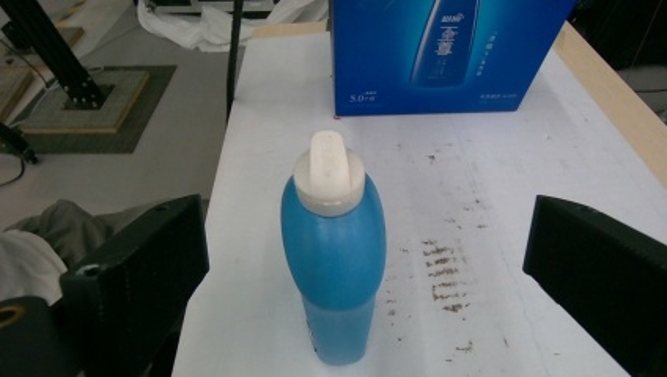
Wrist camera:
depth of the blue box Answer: 38.8 cm from the camera.
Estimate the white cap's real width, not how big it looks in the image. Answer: I'd say 3.1 cm.
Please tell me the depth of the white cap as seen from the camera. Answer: I'd say 14.6 cm.
